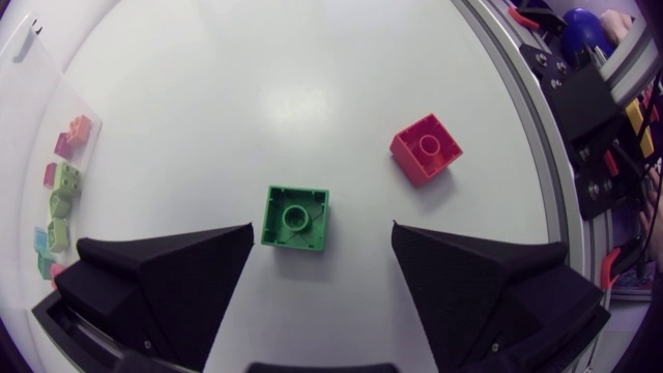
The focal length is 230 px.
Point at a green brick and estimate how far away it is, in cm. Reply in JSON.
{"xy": [295, 210], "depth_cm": 11.3}
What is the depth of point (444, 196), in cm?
13.6
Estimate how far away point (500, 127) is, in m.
0.150
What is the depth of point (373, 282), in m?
0.122
